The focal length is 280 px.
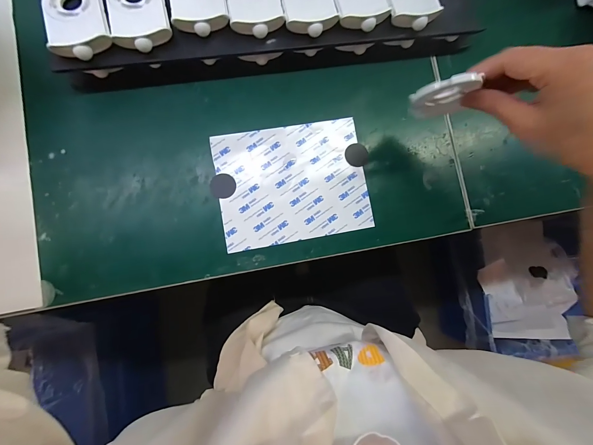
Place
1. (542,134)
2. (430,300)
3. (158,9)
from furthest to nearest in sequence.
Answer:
(430,300)
(158,9)
(542,134)

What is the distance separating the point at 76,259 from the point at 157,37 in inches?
9.96

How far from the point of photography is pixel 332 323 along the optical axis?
0.426 m

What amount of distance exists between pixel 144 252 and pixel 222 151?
5.66 inches

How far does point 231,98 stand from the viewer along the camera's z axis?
1.092ft

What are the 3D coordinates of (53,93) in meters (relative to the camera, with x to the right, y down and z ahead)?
(-0.282, -0.150, 0.319)

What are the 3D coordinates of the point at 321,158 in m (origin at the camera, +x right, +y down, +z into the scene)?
(0.030, -0.078, 0.332)

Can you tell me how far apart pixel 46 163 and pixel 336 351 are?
0.378 metres

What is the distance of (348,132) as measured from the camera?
1.106ft

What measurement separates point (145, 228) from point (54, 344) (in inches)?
17.96

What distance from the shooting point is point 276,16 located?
0.961 feet

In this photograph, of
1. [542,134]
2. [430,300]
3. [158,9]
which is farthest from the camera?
[430,300]

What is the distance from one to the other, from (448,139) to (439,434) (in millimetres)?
313

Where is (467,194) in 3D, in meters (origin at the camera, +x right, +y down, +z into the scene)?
(0.212, -0.034, 0.342)

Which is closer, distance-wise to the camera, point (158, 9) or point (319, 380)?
point (319, 380)

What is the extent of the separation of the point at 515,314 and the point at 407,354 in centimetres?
96.0

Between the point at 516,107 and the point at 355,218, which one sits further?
the point at 355,218

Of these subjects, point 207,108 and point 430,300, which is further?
point 430,300

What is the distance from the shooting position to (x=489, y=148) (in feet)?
1.150

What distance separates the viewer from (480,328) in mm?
940

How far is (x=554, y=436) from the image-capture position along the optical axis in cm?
18.2

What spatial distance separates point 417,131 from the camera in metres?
0.343

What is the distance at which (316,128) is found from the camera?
1.097ft
